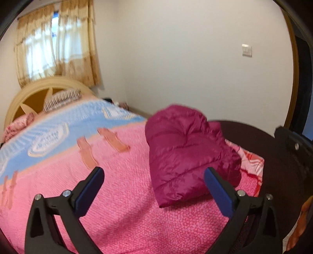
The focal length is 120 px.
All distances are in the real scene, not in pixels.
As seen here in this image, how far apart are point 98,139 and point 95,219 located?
34.6 cm

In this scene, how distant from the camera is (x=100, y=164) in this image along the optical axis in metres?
0.35

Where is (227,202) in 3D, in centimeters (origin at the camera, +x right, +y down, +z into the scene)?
(5.1, 4.7, 6.0)

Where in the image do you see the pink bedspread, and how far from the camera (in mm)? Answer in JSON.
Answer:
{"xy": [121, 195], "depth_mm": 265}

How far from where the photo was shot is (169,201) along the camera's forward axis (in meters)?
0.22

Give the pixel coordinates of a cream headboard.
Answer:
(38, 94)

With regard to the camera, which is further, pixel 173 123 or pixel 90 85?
pixel 90 85

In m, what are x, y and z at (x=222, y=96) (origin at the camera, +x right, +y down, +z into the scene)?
(0.657, -0.356, 0.944)

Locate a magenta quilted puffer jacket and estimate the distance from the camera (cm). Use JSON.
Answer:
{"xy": [185, 152], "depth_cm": 27.2}

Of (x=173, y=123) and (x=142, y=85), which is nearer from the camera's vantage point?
(x=173, y=123)

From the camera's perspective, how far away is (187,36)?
0.87 metres

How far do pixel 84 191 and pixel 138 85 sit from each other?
1.90 meters

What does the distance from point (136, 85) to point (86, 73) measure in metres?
0.86

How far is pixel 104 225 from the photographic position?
195mm

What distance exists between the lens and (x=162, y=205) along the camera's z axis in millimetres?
221

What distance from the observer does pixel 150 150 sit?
332 mm

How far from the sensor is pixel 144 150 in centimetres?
38.9

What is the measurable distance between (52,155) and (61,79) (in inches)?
59.94

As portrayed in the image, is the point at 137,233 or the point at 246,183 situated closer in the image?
the point at 137,233

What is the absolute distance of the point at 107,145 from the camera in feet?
1.42
